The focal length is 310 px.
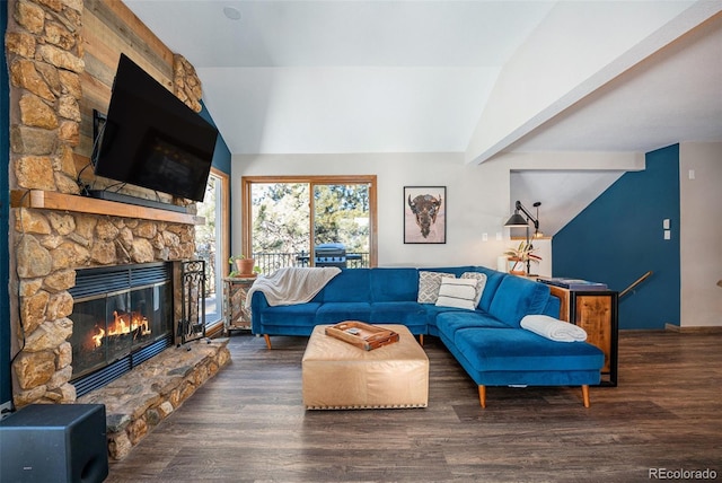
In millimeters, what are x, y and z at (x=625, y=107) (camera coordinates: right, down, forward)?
(2662, -1345, 3090)

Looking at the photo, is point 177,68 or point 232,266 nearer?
point 177,68

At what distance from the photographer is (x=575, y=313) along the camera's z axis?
102 inches

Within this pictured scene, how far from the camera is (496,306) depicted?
119 inches

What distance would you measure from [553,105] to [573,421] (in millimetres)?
2265

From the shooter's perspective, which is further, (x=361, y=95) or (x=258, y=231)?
(x=258, y=231)

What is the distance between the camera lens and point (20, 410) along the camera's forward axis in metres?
1.48

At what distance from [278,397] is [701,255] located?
553cm

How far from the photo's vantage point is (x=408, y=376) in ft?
6.94

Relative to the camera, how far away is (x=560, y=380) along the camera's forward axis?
219cm

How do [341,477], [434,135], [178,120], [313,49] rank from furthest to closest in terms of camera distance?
[434,135]
[313,49]
[178,120]
[341,477]

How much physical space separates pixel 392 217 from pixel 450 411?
109 inches

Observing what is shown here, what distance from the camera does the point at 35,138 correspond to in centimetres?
162

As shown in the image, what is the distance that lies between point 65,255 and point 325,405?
1809mm

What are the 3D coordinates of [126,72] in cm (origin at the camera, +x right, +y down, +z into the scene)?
(-141, -102, 185)

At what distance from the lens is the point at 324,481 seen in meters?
1.53

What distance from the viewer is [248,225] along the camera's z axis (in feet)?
14.7

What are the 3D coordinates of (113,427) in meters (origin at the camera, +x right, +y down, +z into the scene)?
(-1.31, 0.98, 1.63)

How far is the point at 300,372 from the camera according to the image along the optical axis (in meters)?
2.79

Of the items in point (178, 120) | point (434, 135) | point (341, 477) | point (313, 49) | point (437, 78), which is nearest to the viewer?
point (341, 477)

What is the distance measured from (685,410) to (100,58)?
4722mm

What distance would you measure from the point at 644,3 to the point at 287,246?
4.12 metres

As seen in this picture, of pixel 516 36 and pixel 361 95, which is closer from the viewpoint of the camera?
pixel 516 36
